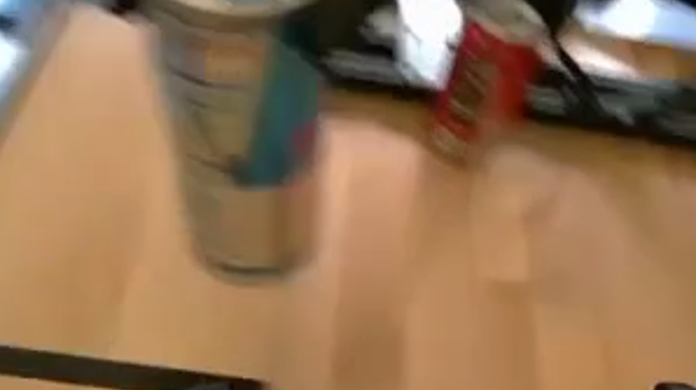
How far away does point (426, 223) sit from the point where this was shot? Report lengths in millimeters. I'd say 576 mm.
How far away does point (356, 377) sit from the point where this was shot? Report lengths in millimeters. I'd say 470 mm.
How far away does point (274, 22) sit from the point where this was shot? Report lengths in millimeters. I'd say 211 mm.
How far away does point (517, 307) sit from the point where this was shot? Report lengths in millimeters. I'd say 533 mm.
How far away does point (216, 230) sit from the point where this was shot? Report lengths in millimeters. I'd say 274 mm.
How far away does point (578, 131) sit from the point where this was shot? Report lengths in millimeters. I'd say 684 mm.
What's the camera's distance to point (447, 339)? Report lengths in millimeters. About 503 mm from the camera.
